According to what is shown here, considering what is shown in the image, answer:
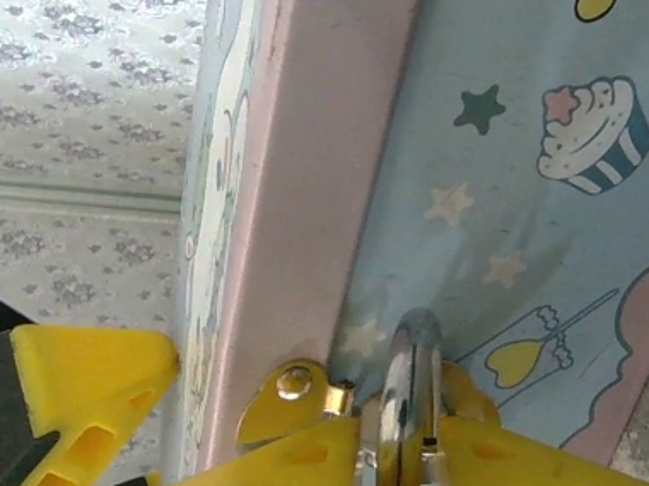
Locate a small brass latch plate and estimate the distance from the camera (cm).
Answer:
[294,384], 10.1 cm

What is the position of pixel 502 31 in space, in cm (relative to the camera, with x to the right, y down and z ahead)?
(2.2, -2.7, 8.0)

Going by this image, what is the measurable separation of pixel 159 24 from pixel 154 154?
0.243m

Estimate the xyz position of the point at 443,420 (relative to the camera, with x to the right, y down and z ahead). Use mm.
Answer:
(16, 24, 89)

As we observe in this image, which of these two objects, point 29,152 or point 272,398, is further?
point 29,152

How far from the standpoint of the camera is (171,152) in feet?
2.633

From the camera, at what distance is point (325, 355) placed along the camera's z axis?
0.100 meters

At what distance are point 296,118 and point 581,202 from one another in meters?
0.044

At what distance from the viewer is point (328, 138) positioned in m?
0.083

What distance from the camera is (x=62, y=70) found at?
651 millimetres

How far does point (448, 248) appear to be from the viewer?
95mm

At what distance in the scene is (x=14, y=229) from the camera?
0.838 meters

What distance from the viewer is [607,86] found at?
0.085 m

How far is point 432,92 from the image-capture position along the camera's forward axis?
8.3 centimetres

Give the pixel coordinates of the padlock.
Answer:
(407, 377)

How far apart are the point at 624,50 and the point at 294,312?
0.057 meters

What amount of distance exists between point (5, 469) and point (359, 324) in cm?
8.4

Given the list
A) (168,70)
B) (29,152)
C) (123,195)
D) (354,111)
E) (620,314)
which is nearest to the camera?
(354,111)

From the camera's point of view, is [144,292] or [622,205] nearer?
[622,205]
